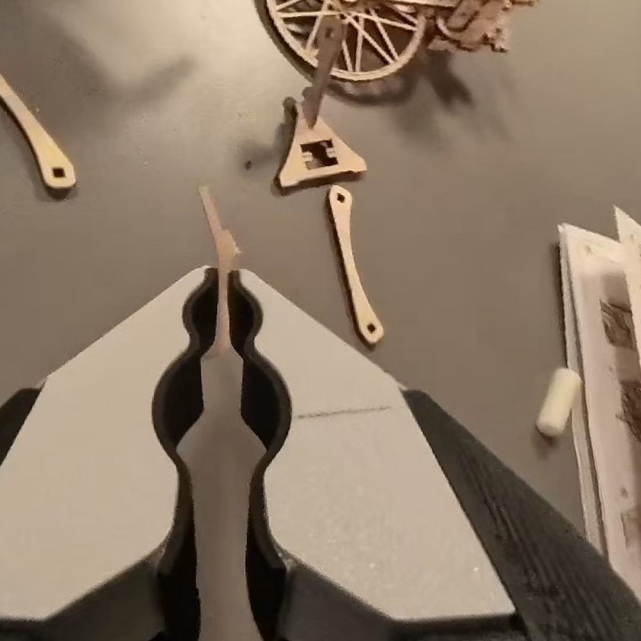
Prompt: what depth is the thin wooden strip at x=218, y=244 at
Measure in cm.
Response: 19.0

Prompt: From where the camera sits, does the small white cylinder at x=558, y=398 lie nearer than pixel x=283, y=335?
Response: No.

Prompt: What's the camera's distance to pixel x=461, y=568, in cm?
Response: 7.2

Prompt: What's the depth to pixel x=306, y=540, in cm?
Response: 7.3

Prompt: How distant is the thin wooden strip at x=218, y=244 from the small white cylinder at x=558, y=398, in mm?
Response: 145

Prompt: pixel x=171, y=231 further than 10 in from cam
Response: No.

